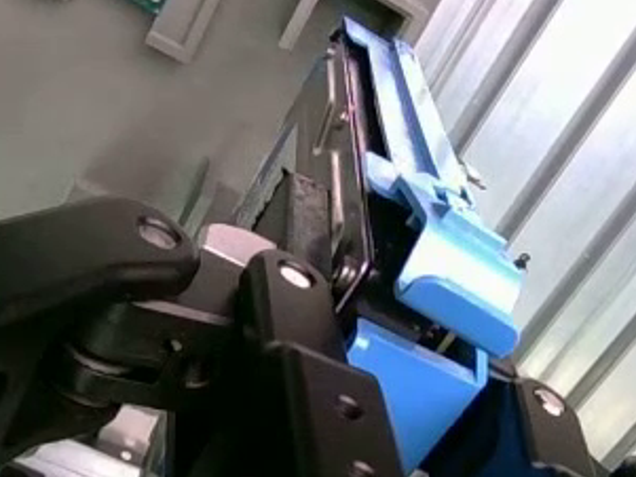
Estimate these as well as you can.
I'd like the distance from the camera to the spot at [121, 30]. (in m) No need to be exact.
Around 0.32 m.
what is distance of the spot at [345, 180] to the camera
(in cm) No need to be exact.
Roughly 15 cm from the viewpoint.
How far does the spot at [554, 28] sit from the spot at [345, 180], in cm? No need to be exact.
Somewhere around 20 cm.
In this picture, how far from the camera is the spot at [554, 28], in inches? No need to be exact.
It's roughly 13 in from the lens.
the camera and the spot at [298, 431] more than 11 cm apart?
no
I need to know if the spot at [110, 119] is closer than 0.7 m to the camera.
yes
